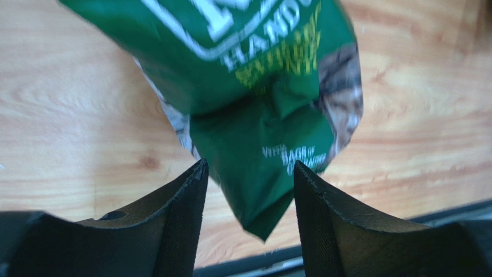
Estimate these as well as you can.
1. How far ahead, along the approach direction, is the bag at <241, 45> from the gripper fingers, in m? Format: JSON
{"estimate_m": 0.04}
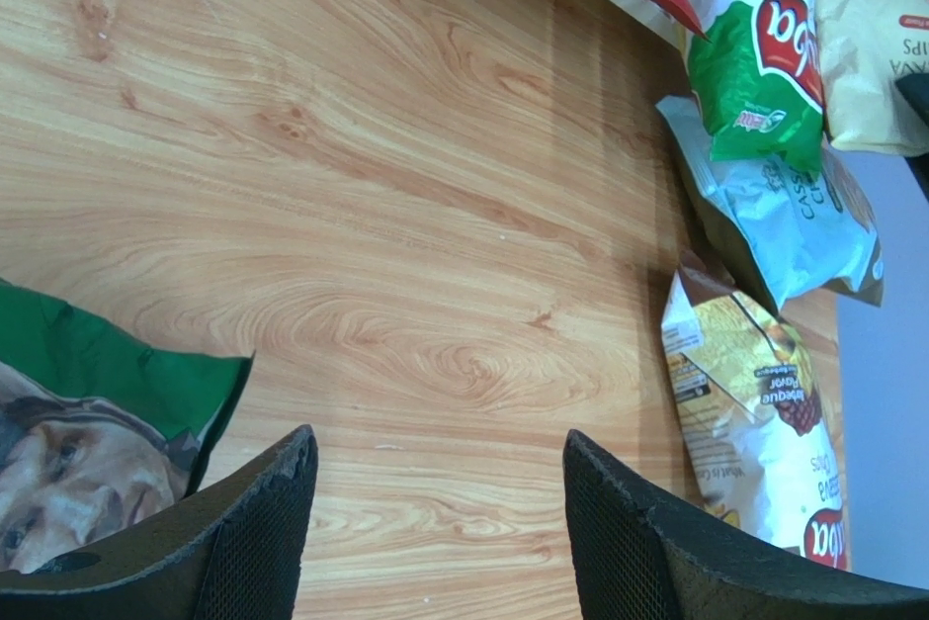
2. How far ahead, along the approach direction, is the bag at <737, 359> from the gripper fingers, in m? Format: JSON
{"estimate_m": 0.20}
